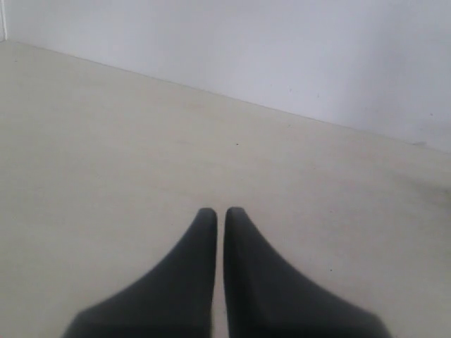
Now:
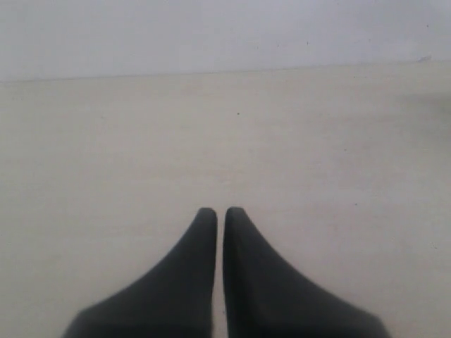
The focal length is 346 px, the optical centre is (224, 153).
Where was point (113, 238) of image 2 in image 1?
[84, 236]
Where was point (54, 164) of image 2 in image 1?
[42, 139]
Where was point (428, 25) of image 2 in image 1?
[431, 115]
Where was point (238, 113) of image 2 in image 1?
[237, 143]
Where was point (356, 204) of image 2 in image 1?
[330, 270]
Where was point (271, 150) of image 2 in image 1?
[261, 190]
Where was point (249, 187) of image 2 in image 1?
hidden
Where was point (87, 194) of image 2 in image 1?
[68, 182]
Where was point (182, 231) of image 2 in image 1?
[155, 249]
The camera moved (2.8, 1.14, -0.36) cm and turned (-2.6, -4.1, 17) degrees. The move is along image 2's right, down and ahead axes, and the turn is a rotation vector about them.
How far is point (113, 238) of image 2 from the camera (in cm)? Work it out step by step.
Match in image 1: (84, 236)
Lens distortion: small
Without the rotation = (84, 236) rotated by (2.6, 4.1, -17) degrees = (140, 250)
Shift in x = 140 - 113 = 27 px
Pixels from centre = 140 - 224 = -84 px
Depth = (focal length * move right - pixels from centre * move ahead) / shift = (346 * 2.8 - (-84) * (-0.36)) / 27 = (968.8 - 30.24) / 27 = 938.56 / 27 = 34.8 cm
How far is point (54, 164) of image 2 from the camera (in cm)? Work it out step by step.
Match in image 1: (42, 139)
Lens distortion: small
Without the rotation = (42, 139) rotated by (2.6, 4.1, -17) degrees = (74, 173)
Shift in x = 74 - 54 = 20 px
Pixels from centre = 74 - 224 = -150 px
Depth = (focal length * move right - pixels from centre * move ahead) / shift = (346 * 2.8 - (-150) * (-0.36)) / 20 = (968.8 - 54) / 20 = 914.8 / 20 = 45.7 cm
